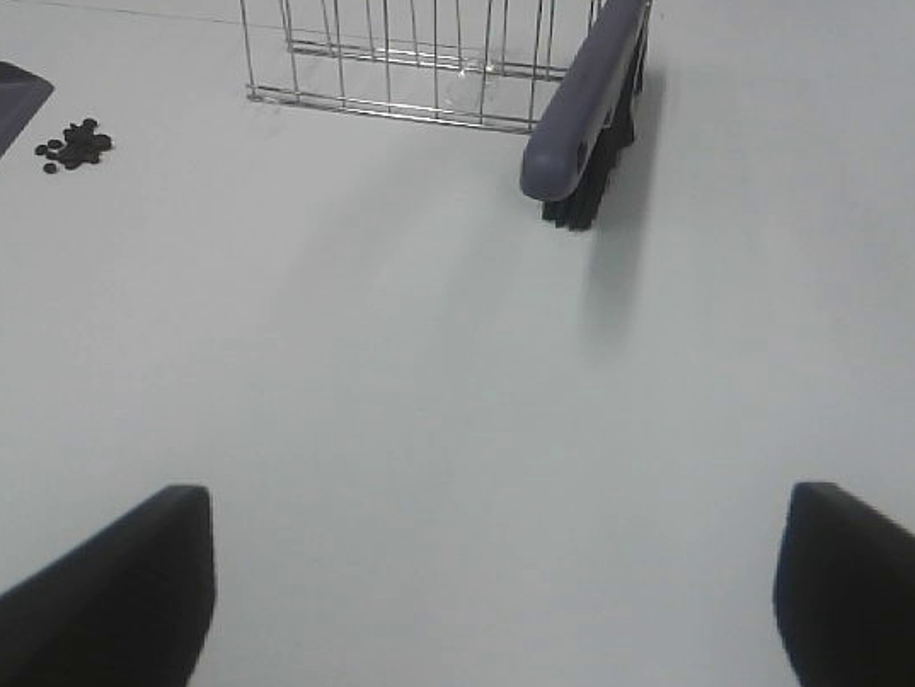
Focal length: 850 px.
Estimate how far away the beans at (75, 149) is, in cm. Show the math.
True span ≈ 4.8 cm
Edges: (45, 169), (101, 133)
Apparent span = √((101 − 45)² + (169 − 133)²) = 67 px
Distance from the camera = focal length × true span ÷ apparent span = 850 × 4.8 ÷ 67 = 60.9 cm
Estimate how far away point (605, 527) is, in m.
0.400
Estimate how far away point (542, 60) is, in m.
0.711
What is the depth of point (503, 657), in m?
0.355
